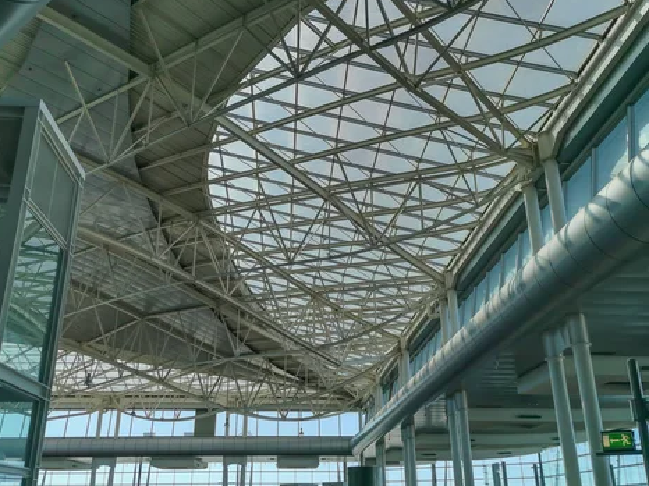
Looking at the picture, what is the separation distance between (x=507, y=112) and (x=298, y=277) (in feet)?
61.3

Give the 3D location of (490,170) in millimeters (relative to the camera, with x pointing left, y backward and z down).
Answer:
(-5439, -21140, -2369)

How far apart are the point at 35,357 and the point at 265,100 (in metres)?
11.8

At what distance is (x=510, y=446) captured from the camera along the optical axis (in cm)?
4711

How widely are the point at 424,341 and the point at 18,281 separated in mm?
27814

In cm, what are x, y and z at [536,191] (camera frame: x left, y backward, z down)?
(-559, -1705, -136)

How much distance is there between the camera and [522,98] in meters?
16.8

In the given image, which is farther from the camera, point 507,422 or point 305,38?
point 507,422

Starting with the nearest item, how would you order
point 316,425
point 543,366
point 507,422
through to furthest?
point 543,366
point 507,422
point 316,425

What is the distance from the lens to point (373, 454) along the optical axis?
52707 millimetres

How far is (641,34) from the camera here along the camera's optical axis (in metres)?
12.2

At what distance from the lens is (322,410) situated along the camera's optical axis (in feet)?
201

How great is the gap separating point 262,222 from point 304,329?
1809 centimetres

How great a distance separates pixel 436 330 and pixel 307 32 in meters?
19.0

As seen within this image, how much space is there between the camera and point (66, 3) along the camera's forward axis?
1495 cm

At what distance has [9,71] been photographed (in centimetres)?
1752

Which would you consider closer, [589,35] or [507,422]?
[589,35]

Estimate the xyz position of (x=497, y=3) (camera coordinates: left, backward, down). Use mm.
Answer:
(-3921, -14608, -5421)

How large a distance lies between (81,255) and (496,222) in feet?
70.3

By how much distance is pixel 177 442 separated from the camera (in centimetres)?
5478

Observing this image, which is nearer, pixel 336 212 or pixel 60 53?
pixel 60 53

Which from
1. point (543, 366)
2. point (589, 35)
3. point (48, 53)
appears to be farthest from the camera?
point (543, 366)

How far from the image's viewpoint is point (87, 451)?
55.4m
